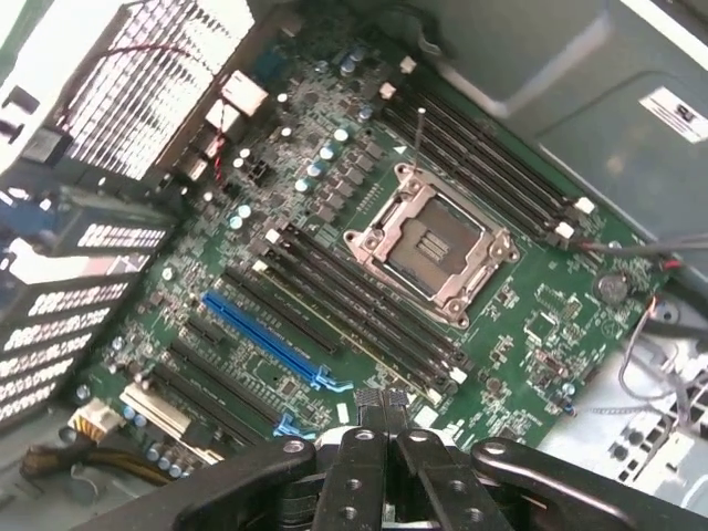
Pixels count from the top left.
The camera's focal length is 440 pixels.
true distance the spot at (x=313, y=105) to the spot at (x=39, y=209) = 18 centimetres
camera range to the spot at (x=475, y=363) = 30 centimetres
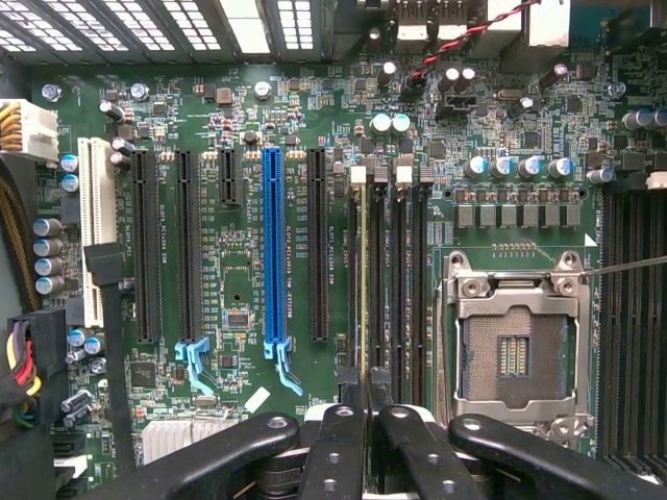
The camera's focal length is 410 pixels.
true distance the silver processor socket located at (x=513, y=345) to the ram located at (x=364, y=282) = 8 centimetres
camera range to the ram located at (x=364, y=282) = 19 centimetres
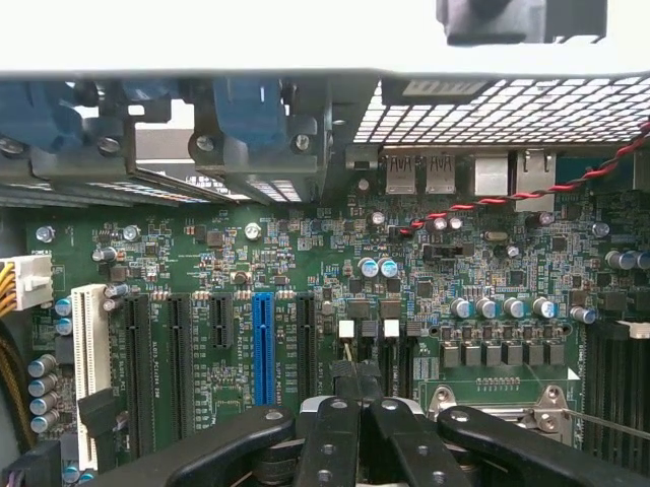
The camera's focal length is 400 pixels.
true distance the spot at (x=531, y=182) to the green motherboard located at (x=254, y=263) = 13 centimetres
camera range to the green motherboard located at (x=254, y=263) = 20 centimetres
